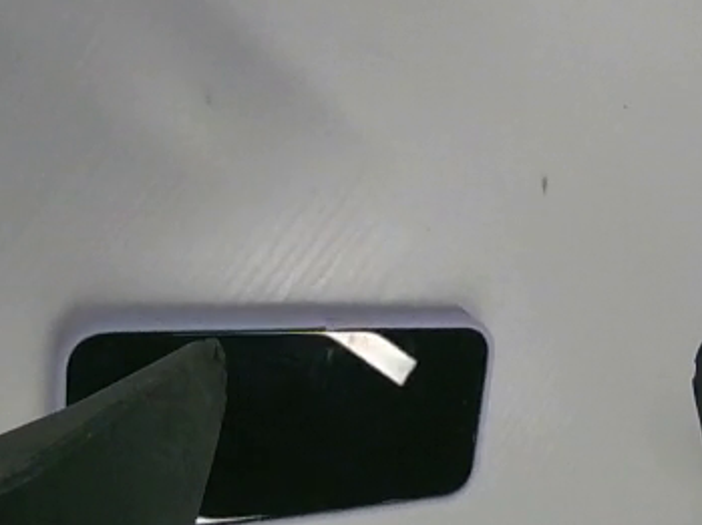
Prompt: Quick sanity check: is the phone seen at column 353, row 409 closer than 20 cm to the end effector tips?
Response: yes

